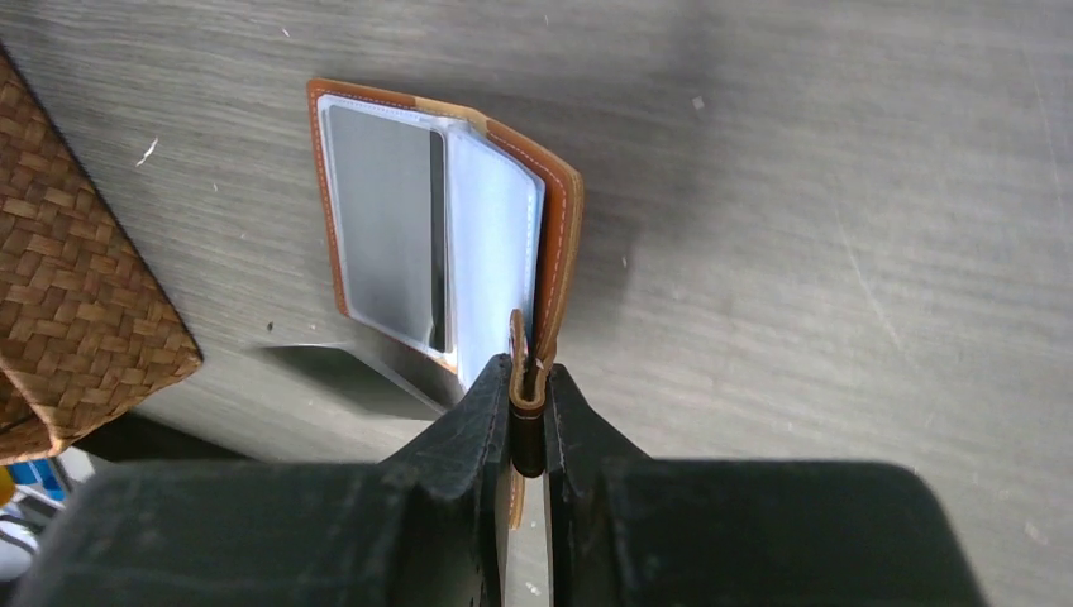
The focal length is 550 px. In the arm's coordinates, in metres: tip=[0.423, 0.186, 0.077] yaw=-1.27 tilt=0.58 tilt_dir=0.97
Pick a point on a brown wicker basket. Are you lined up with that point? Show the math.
Brown wicker basket: pixel (99, 347)
Where the gripper would land: (596, 282)
Error right in the picture ≈ -0.246 m
Error up in the picture ≈ -0.057 m
Picture right, in the arm's axes = (cos(yaw), sin(yaw)) = (cos(-1.27), sin(-1.27)) = (0.296, -0.955)
Picture up, in the arm's axes = (-sin(yaw), cos(yaw)) = (0.955, 0.296)
Move = error right * picture right + error up * picture up = -0.246 * (0.296, -0.955) + (-0.057) * (0.955, 0.296) = (-0.127, 0.218) m
Target = tip + move = (0.423, 0.186) + (-0.127, 0.218) = (0.296, 0.404) m
Distance to move = sqrt((-0.127)^2 + 0.218^2) = 0.252 m
Lined up (within 0.02 m)? 0.252 >= 0.02, so no
